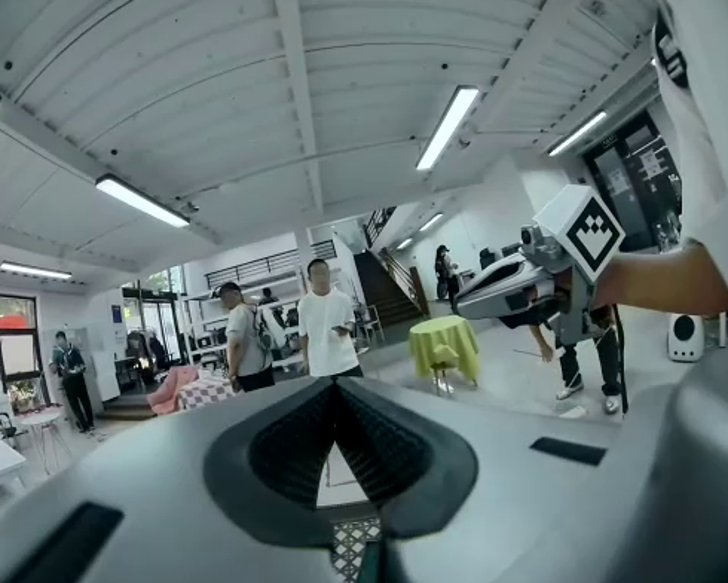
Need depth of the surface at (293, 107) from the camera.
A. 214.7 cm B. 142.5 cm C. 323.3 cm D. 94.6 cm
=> B
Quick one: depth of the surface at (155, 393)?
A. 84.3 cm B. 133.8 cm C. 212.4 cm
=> C
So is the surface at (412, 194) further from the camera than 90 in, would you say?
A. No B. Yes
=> B
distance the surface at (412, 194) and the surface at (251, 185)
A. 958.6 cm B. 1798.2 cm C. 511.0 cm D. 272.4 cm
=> D
